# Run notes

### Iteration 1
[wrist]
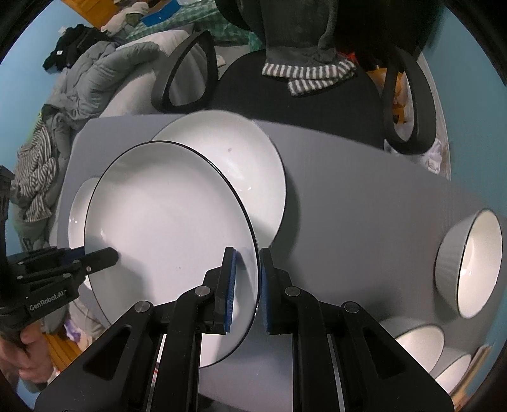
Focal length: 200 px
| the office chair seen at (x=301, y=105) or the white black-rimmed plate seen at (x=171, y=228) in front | The white black-rimmed plate |

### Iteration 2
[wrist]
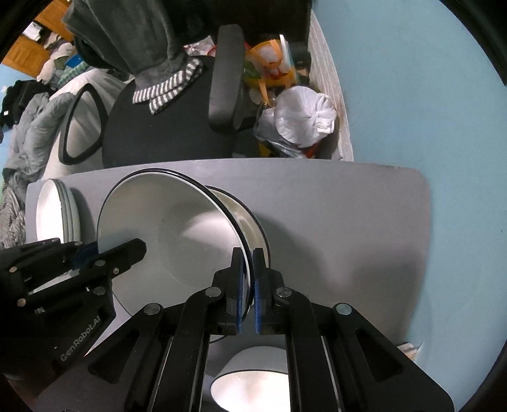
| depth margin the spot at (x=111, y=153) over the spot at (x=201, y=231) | 342mm |
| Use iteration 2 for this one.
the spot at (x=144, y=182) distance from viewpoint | 109mm |
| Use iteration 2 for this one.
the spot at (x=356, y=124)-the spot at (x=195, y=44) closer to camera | The spot at (x=356, y=124) |

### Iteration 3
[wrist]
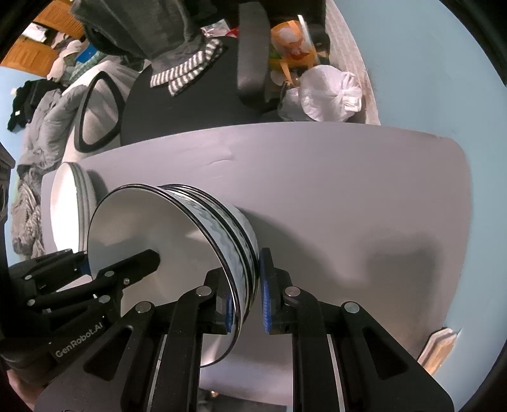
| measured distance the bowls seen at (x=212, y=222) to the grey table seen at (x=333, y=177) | 117mm |
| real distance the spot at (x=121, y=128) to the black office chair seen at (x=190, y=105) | 273mm |
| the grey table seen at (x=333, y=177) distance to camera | 156mm |
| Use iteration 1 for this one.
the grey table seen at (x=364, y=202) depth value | 162mm |
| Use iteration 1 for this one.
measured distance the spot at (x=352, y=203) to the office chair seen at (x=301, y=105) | 350mm |
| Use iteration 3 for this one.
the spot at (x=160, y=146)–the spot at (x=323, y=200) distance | 185mm |
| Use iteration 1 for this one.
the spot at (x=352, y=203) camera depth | 165mm |
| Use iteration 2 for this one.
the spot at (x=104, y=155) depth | 494mm |
